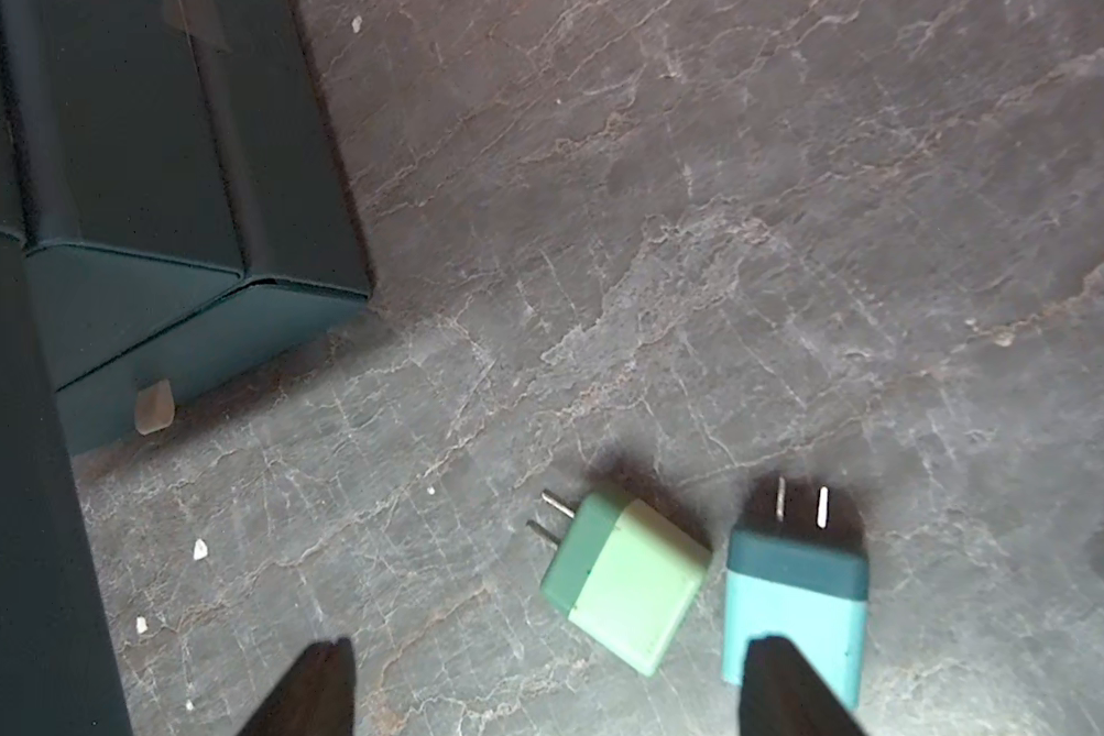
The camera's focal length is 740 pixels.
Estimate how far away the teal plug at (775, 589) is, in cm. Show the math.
Physical size ≈ 4.1 cm
Opposite edges: (725, 586), (867, 597)
Size in pixels = √((867 - 725)² + (597 - 586)²) = 142 px
Depth = focal length × physical size / size in pixels = 740 × 4.1 / 142 = 21.4 cm
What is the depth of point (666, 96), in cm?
28.8
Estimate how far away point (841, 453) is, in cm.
25.0
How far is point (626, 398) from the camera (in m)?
0.279
